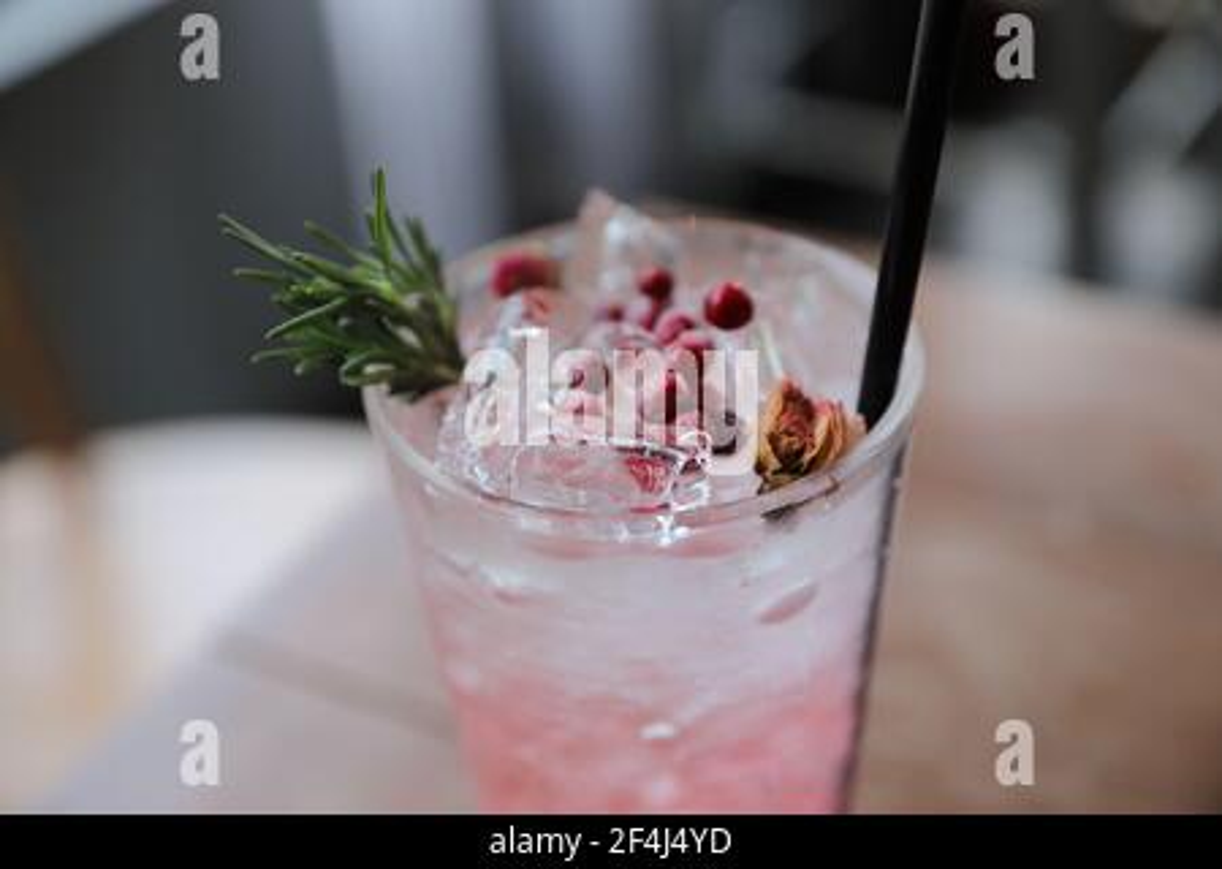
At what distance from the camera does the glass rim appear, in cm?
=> Somewhere near 36.2 centimeters.
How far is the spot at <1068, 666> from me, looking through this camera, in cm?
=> Looks like 49.1 centimeters.
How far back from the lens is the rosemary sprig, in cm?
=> It's 38.8 centimeters away.
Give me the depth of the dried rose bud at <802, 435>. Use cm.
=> I'd say 36.6 centimeters.
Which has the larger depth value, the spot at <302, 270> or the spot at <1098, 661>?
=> That's the spot at <1098, 661>.
